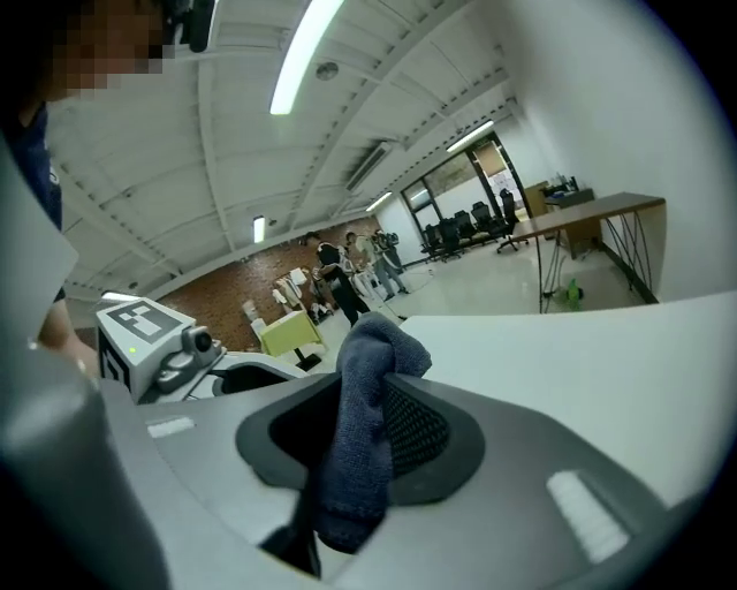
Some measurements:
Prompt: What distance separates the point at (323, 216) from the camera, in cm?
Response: 494.6

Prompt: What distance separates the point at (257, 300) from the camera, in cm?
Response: 404.0

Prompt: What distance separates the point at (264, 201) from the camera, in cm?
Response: 283.3

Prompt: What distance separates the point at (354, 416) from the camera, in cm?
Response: 8.6

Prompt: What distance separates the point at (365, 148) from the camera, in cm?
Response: 276.5

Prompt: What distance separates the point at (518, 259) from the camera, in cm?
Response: 221.1

